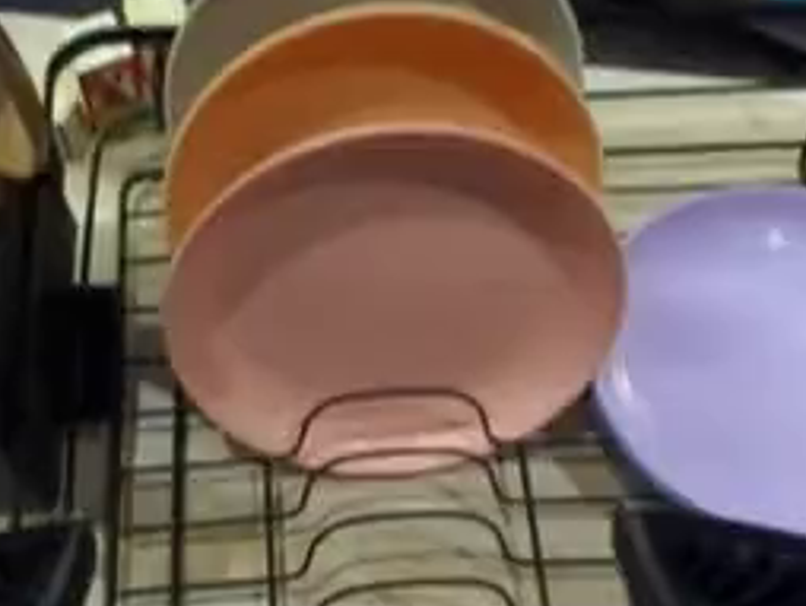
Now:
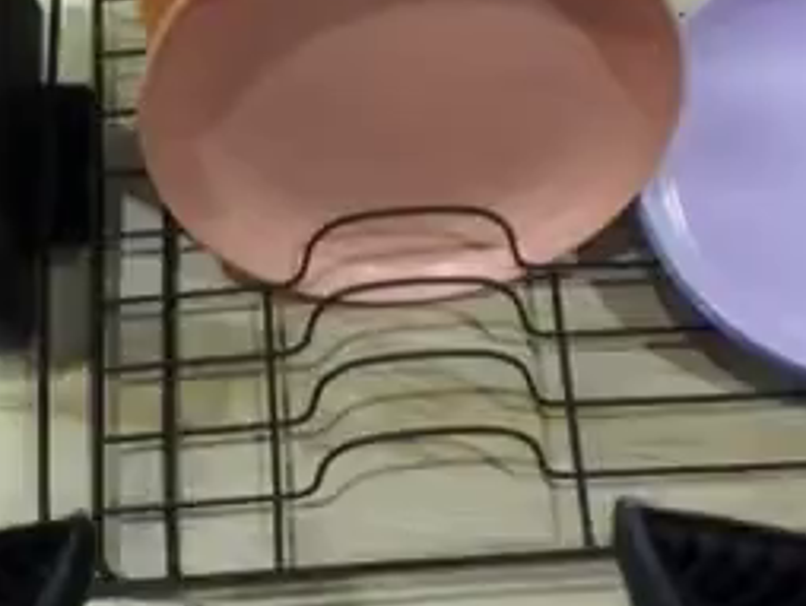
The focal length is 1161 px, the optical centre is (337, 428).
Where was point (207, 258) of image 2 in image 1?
[213, 434]
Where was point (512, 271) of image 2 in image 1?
[484, 446]
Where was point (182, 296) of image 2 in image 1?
[190, 467]
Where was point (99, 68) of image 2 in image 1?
[123, 272]
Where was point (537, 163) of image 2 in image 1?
[504, 352]
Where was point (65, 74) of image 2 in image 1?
[94, 276]
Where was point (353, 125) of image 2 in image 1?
[346, 318]
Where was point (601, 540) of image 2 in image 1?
out of view
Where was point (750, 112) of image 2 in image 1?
[687, 314]
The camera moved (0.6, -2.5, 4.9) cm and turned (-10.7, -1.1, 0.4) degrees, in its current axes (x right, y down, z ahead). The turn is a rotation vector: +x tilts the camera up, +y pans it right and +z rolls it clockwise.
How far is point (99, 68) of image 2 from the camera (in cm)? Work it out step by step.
Same point in image 1: (123, 272)
Lens distortion: small
With the camera's turn undone = (123, 272) rotated by (10.7, 1.1, -0.4) degrees = (135, 45)
Disparity in x = 135 - 99 = 36 px
Pixels from centre = 135 - 337 = -202 px
Depth = (focal length × move right - pixels from centre × move ahead) / disparity = (1161 × 0.6 - (-202) × 4.9) / 36 = (696.6 - (-989.8)) / 36 = 1686.4 / 36 = 46.8 cm
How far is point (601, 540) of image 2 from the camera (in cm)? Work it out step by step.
Same point in image 1: out of view, so can't triangulate
Estimated depth ≈ 42.5 cm
